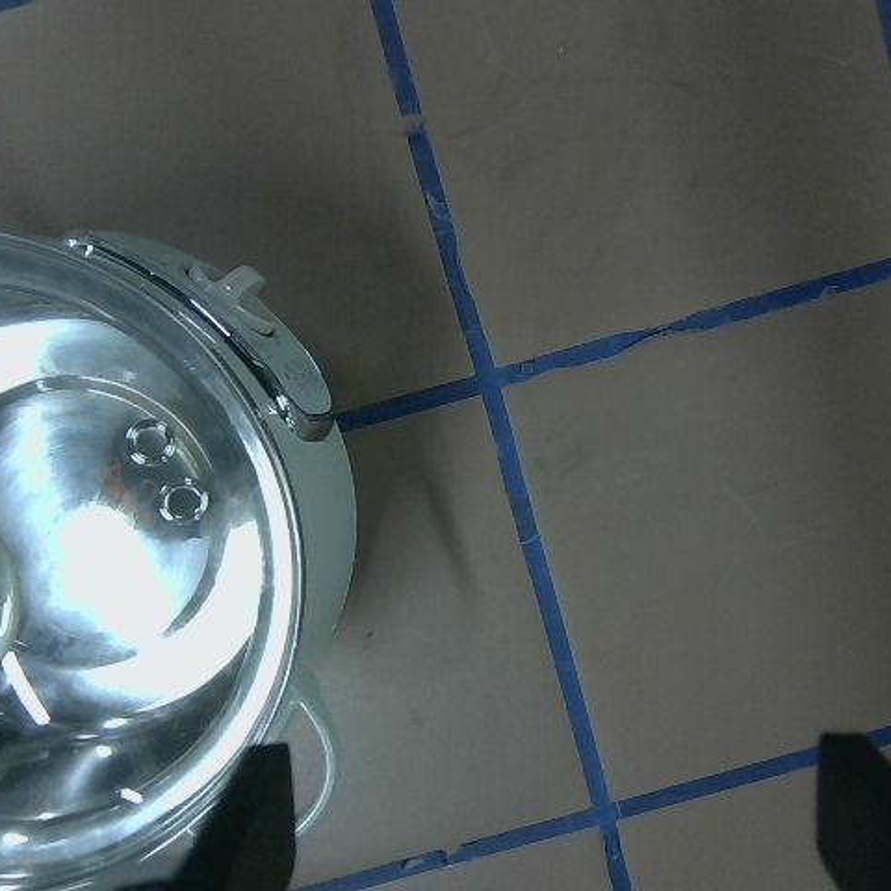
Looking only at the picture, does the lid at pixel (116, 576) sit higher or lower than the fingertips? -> higher
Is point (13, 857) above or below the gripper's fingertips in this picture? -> below
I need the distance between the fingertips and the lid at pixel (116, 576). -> 29.3 centimetres
